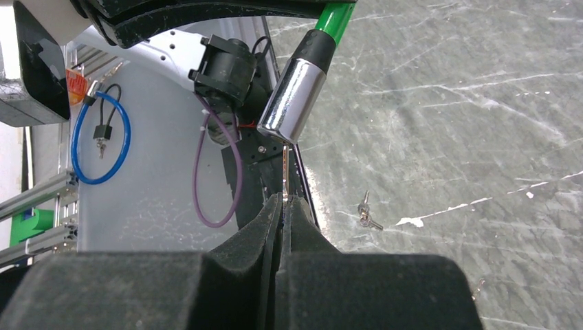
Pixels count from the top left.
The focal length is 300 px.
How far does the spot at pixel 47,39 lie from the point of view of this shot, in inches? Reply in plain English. 5.6 inches or so.
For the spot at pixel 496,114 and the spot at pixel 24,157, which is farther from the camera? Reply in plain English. The spot at pixel 24,157 is further away.
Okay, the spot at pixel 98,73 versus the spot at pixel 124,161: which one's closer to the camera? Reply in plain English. The spot at pixel 124,161 sits closer.
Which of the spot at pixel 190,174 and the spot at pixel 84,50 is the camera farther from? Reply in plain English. The spot at pixel 84,50 is more distant.
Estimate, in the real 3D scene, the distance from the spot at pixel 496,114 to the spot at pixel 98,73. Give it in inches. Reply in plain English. roughly 32.7 inches
